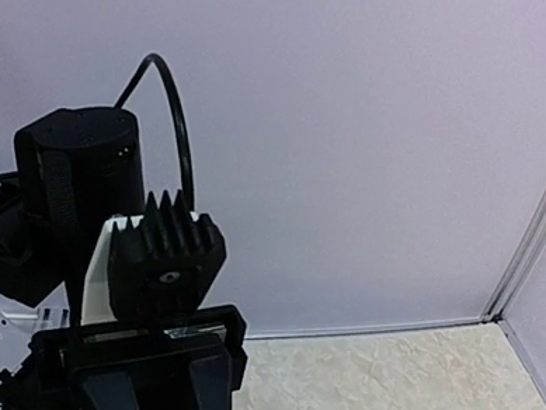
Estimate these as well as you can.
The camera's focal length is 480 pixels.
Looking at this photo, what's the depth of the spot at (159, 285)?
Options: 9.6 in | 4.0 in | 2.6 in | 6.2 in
6.2 in
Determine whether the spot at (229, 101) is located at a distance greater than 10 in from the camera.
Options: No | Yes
Yes
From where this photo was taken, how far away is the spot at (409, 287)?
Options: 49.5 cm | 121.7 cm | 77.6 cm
77.6 cm
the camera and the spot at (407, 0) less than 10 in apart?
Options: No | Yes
No
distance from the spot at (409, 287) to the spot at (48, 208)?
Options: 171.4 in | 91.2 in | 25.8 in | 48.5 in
25.8 in
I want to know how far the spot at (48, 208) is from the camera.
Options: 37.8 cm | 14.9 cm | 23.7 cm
23.7 cm
